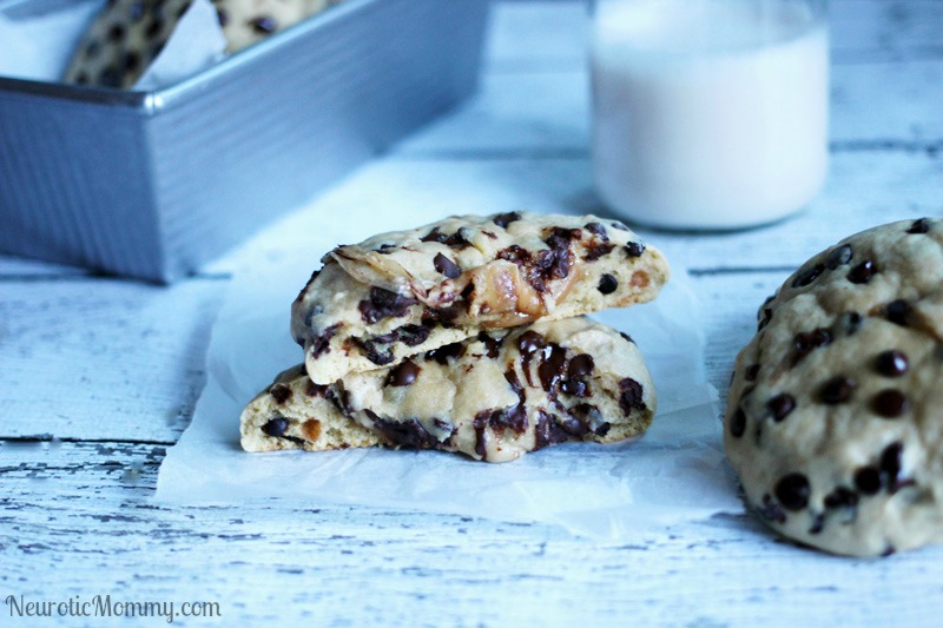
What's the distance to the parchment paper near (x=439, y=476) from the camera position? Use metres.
0.364 metres
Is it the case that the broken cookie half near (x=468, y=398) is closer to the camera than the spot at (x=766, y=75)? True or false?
true
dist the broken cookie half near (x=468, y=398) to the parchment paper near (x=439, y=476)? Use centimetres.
1.9 centimetres
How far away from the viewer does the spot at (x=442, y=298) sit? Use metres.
0.361 metres
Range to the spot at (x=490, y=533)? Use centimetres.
35.0 centimetres
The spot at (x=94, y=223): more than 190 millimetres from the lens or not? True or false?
true
